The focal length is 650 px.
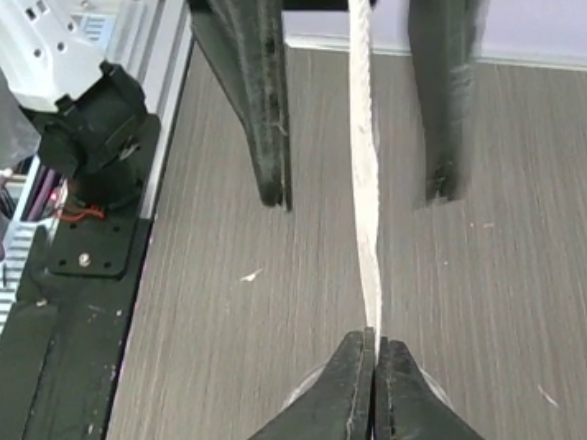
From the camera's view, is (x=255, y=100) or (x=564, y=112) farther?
(x=564, y=112)

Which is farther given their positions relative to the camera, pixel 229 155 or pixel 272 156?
pixel 229 155

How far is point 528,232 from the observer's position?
637 millimetres

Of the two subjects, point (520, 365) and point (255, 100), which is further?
point (520, 365)

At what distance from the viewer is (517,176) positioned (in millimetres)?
678

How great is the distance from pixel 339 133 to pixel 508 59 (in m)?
0.255

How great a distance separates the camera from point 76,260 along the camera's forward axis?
0.620 m

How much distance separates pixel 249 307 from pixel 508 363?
0.795 feet

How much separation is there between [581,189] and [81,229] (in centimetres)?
51.0

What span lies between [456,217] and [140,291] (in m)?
0.315

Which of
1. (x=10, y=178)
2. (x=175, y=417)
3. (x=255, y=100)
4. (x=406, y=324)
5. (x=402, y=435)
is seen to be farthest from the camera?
(x=10, y=178)

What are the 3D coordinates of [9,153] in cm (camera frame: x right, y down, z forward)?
(-28.5, -6.5, 70.5)

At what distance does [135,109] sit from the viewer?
580 millimetres

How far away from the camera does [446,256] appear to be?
622 millimetres

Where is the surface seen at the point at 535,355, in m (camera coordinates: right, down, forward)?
(0.221, 0.124, 0.559)

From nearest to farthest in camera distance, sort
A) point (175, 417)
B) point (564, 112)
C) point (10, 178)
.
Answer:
point (175, 417)
point (10, 178)
point (564, 112)

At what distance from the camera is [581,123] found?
722 mm

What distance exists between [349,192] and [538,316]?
227 millimetres

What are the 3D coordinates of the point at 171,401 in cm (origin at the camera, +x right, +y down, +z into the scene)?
(-10.1, 15.3, 54.8)

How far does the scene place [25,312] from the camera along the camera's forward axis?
596 mm

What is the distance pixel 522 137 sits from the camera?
71.1 centimetres

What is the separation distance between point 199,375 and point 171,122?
0.293 metres

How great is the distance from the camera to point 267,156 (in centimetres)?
16.5
